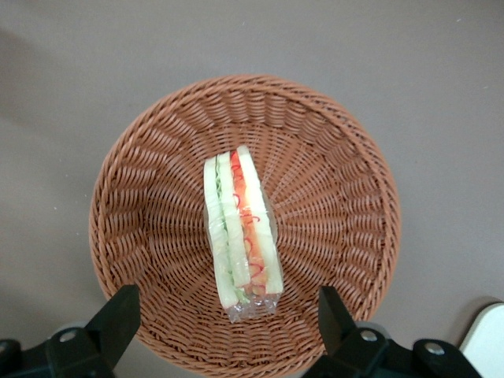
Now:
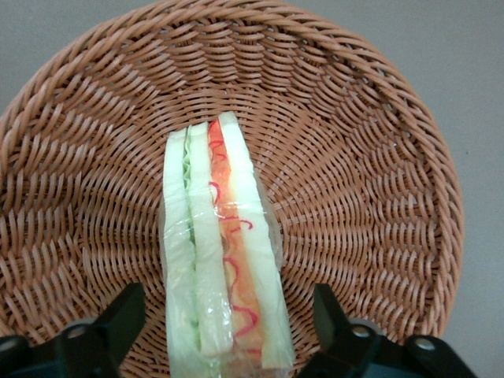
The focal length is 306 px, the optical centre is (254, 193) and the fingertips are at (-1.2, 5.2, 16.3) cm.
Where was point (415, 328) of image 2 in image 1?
[371, 284]
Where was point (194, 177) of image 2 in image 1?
[224, 190]
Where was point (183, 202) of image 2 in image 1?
[218, 206]
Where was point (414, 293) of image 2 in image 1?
[371, 261]
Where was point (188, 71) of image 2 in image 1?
[216, 118]
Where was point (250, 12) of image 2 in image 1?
[255, 86]
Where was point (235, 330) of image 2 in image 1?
[251, 274]
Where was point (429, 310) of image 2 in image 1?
[379, 272]
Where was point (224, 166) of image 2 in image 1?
[242, 183]
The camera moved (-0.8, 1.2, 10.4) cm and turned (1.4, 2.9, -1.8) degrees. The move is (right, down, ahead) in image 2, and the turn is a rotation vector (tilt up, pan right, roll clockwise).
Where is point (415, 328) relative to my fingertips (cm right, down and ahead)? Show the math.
Match in image 1: (371, 284)
Lens distortion: small
With the camera's turn undone = (371, 284) rotated by (-1.4, -2.9, 1.8) degrees = (351, 294)
Parallax in x = 351 - 415 = -64 px
Pixels from centre = 351 - 254 = 97 px
Depth = (focal length · move right - pixels from centre · move ahead) / parallax = (306 · (-0.8) - 97 · 10.4) / (-64) = (-244.8 - 1008.8) / (-64) = -1253.6 / (-64) = 19.6 cm
Right of the camera ≈ 10.4 cm
Down from the camera ≈ 8.8 cm
Offset = (right, down, depth) - fingertips = (10.4, 8.8, 19.6) - (-1.2, 5.2, 16.3) = (11.6, 3.6, 3.3) cm
Would the fingertips close on that exact spot? no
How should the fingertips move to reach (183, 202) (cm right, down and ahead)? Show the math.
Match in image 1: (218, 206)
Lens distortion: small
With the camera's turn undone = (218, 206) rotated by (-1.4, -2.9, 1.8) degrees = (202, 212)
Parallax in x = 202 - 183 = 19 px
Pixels from centre = 202 - 254 = -52 px
Depth = (focal length · move right - pixels from centre · move ahead) / parallax = (306 · (-0.8) - (-52) · 10.4) / 19 = (-244.8 - (-540.8)) / 19 = 296 / 19 = 15.6 cm
Right of the camera = (x - centre x) · depth / focal length = (183 - 254) · 15.6 / 306 = -3.6 cm
Down from the camera = (y - centre y) · depth / focal length = (202 - 193) · 15.6 / 306 = 0.5 cm
Offset = (right, down, depth) - fingertips = (-3.6, 0.5, 15.6) - (-1.2, 5.2, 16.3) = (-2.4, -4.7, -0.7) cm
Would the fingertips close on that exact spot? no
